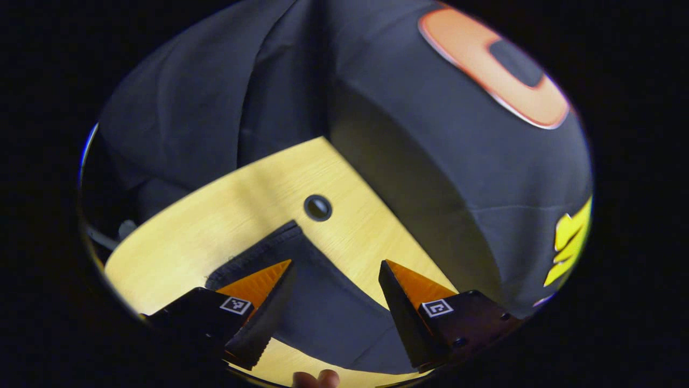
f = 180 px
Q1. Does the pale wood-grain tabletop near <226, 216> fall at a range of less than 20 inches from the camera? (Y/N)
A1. Y

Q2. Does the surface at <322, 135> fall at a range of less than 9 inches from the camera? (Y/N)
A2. N

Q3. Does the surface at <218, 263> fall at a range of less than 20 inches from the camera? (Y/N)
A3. Y

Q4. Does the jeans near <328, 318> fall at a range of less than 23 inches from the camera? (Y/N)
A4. Y

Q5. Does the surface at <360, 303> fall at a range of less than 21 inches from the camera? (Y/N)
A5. Y

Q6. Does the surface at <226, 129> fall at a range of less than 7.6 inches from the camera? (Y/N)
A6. N

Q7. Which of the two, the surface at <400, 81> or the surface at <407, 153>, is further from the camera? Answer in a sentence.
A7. I'd go with the surface at <407, 153>.

